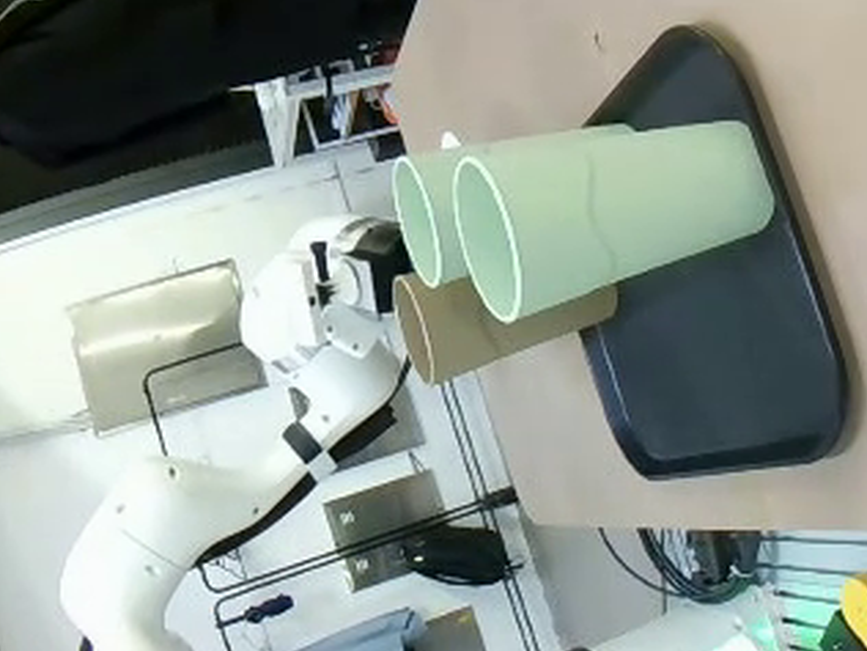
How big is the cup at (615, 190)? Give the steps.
Actual span: about 16.9 cm
Edge pixels: (462, 248), (753, 140)
Span in the image = sqrt((753 - 462)^2 + (248 - 140)^2) = 310 px
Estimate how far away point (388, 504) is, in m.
4.134
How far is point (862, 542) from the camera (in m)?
0.814
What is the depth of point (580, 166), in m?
0.480
